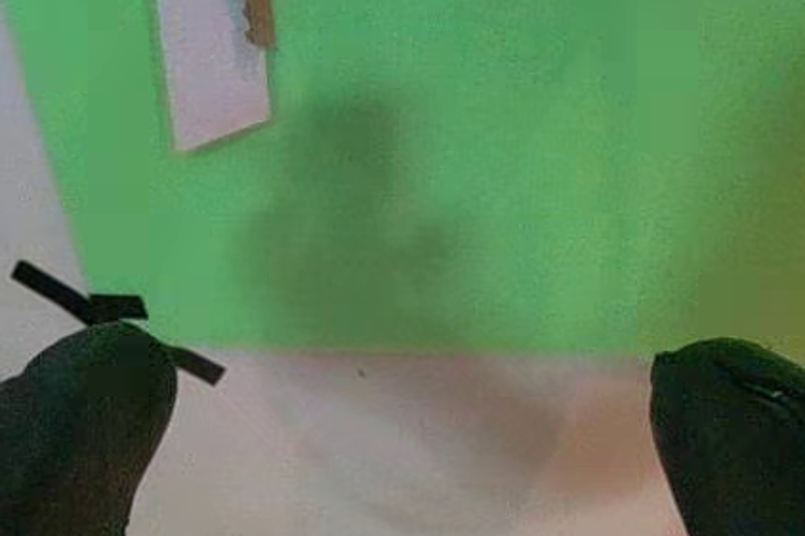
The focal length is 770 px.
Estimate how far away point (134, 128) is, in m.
0.341
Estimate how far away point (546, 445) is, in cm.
47.2
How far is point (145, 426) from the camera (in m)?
0.092
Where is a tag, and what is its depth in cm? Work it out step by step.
Location: (214, 67)
Opposite edges: (161, 39), (245, 28)
Size in pixels = √((245 − 161)² + (39 − 28)²) = 85 px
Real size ≈ 3.2 cm
Distance from the camera = focal length × real size / size in pixels = 770 × 3.2 / 85 = 29.0 cm
